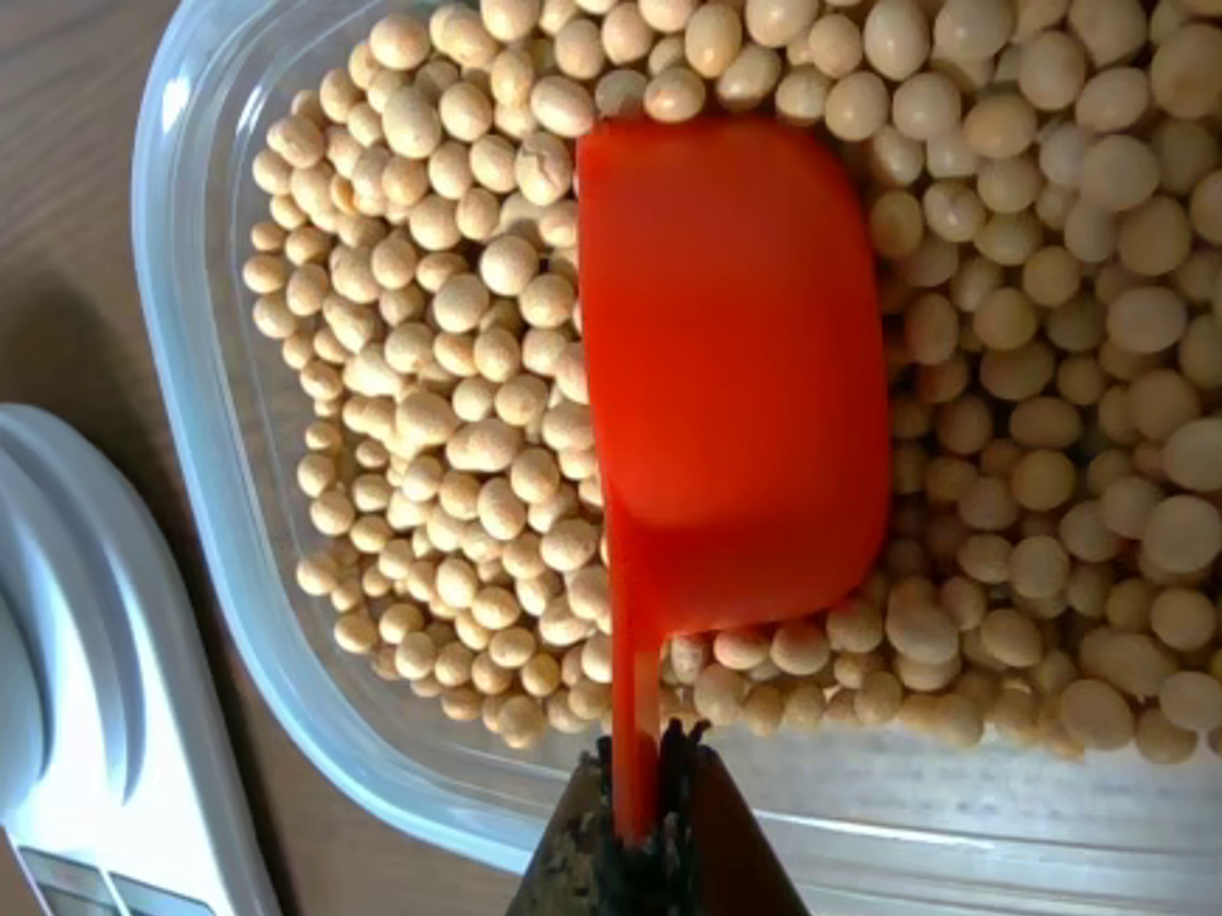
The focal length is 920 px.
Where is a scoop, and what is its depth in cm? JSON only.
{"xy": [726, 251], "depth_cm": 9.3}
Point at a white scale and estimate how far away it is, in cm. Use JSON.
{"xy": [133, 830], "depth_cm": 29.2}
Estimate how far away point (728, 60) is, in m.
0.098
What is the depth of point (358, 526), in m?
0.136
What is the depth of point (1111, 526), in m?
0.092
